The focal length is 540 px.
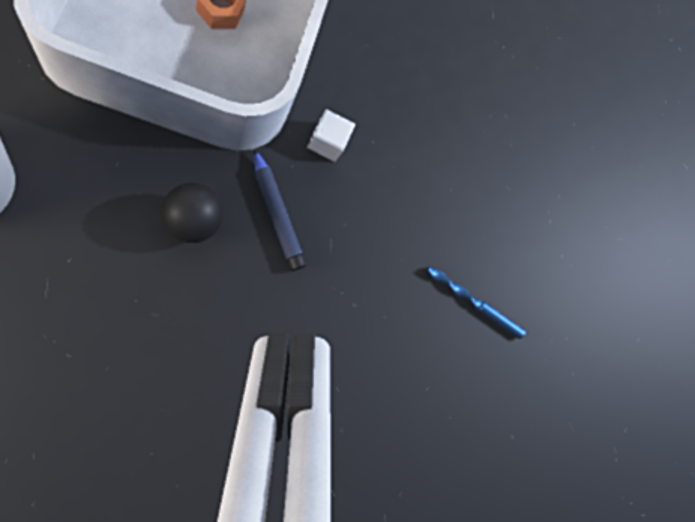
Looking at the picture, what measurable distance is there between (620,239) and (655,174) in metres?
0.08

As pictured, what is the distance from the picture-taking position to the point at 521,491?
39.8 centimetres

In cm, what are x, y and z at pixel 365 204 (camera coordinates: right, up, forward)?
(1.3, 4.3, 40.5)

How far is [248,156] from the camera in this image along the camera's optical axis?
1.265ft

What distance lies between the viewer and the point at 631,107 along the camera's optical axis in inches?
19.71

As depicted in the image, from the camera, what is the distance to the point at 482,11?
47.4cm

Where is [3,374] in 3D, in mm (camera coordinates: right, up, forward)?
(-207, -68, 315)

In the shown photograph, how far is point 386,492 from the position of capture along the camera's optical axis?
14.56 inches

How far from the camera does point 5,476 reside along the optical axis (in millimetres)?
307

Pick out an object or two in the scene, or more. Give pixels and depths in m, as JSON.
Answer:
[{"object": "cube", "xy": [330, 135], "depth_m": 0.381}, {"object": "marker", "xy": [278, 215], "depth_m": 0.372}]

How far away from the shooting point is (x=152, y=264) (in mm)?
352

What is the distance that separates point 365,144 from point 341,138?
0.120 ft

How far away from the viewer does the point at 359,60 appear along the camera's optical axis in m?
0.43
